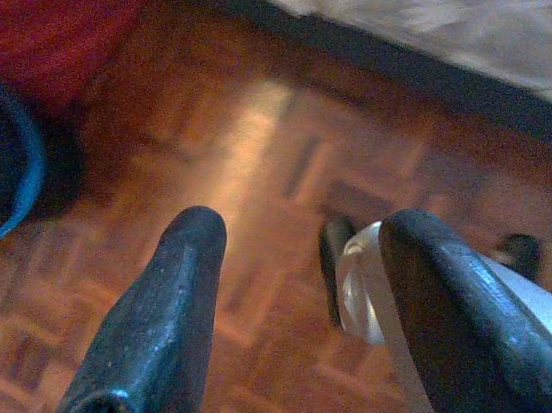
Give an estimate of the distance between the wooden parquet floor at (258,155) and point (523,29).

435 millimeters

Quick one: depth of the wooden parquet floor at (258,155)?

665 millimeters

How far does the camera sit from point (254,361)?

683 millimeters

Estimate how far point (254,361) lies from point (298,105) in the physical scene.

495 millimeters

